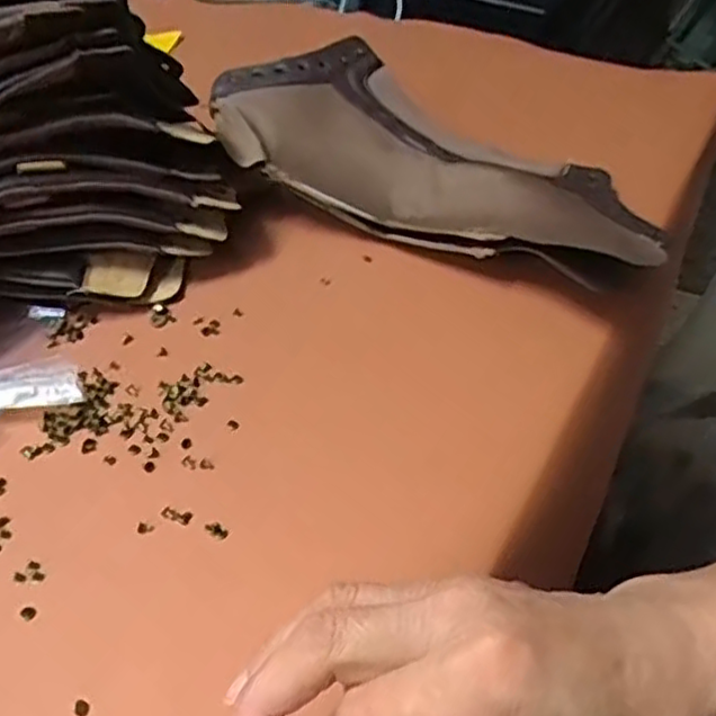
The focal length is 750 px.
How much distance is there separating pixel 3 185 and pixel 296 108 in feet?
0.642

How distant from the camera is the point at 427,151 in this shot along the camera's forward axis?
501 mm

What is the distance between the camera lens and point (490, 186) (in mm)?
469

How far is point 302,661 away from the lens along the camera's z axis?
206mm

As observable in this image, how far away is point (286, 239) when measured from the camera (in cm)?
49.2

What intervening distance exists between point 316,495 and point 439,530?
6.2 cm

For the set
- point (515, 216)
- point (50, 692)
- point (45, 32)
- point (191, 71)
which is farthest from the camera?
point (191, 71)

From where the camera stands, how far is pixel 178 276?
46.0cm

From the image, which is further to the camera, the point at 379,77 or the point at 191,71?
the point at 191,71

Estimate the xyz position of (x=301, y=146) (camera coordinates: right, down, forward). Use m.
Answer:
(-0.037, -0.140, 0.503)

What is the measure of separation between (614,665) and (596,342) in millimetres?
240

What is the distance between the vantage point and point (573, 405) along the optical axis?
39.6 centimetres

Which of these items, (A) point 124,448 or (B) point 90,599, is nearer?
(B) point 90,599

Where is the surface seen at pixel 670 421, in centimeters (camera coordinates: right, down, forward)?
(35.8, 7.3, 84.1)

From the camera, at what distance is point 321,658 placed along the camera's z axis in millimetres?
205

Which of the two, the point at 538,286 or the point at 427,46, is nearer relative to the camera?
the point at 538,286

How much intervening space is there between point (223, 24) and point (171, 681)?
70.1 cm

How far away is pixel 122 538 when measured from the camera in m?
0.329

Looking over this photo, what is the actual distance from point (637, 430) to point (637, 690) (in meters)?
0.712

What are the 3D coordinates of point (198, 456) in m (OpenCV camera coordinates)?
(-0.077, 0.048, 0.364)

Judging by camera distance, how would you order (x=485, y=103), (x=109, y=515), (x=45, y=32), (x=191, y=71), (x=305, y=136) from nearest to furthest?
(x=109, y=515) → (x=45, y=32) → (x=305, y=136) → (x=485, y=103) → (x=191, y=71)

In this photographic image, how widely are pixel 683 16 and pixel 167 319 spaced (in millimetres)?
1459

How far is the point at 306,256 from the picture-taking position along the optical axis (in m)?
0.479
